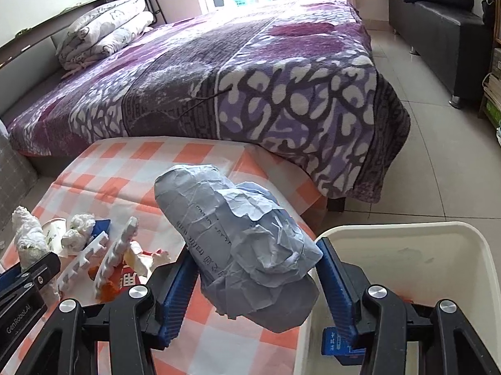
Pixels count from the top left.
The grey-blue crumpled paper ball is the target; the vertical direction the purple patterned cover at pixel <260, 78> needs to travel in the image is down.
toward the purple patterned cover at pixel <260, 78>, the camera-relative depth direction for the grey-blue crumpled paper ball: farther
